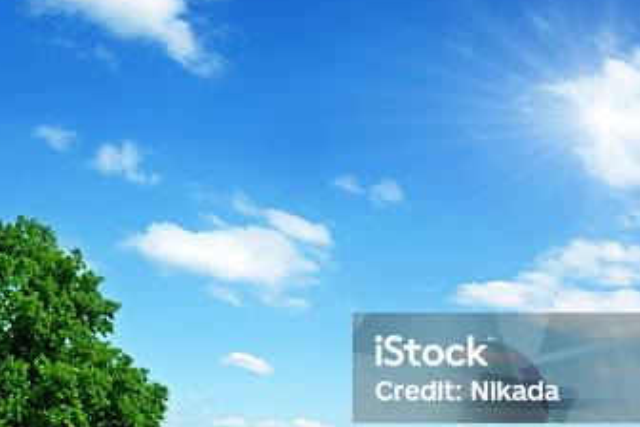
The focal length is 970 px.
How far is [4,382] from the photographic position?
41477 millimetres

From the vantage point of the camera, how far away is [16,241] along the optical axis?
145 feet

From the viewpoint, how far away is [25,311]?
138ft

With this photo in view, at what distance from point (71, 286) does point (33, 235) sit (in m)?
3.02

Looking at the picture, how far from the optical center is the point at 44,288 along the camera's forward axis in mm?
43458

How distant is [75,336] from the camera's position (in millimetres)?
43659

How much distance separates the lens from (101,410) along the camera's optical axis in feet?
144

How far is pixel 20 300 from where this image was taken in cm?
4202

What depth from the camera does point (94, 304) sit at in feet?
149

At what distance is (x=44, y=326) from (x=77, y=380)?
2.78 metres

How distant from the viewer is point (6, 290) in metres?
43.1

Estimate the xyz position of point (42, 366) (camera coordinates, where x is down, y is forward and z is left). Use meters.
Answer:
(6.69, 41.56, 12.07)

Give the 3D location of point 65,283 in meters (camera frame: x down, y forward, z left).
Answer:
(3.33, 45.68, 12.13)

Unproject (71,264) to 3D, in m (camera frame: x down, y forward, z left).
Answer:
(2.39, 45.30, 11.75)

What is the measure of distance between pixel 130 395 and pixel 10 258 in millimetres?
8325
